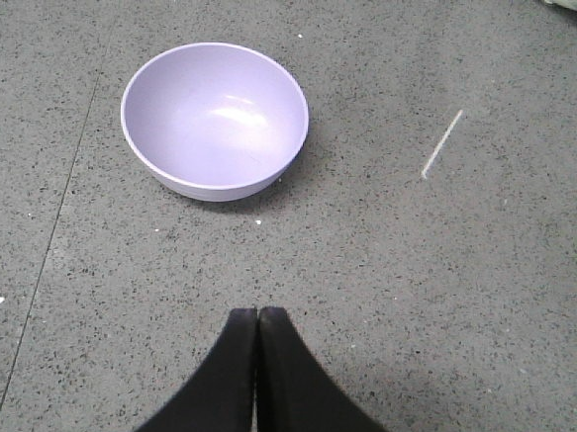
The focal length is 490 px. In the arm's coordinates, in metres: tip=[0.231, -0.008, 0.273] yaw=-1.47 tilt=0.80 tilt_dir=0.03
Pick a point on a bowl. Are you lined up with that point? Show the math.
Bowl: at (215, 114)
Spot straight below the gripper: (226, 405)
Offset right in the picture ≈ -0.018 m
Offset up in the picture ≈ 0.222 m
Picture right, in the arm's axes = (cos(yaw), sin(yaw)) = (cos(-1.47), sin(-1.47)) = (0.101, -0.995)
Picture up, in the arm's axes = (-sin(yaw), cos(yaw)) = (0.995, 0.101)
Move = offset right · picture right + offset up · picture up = -0.018 · (0.101, -0.995) + 0.222 · (0.995, 0.101) = (0.219, 0.040) m
Target = tip + move = (0.231, -0.008) + (0.219, 0.040) = (0.450, 0.032) m
Distance to move = √(0.219² + 0.040²) = 0.223 m
Lined up (within 0.02 m)? 0.223 ≥ 0.02, so no
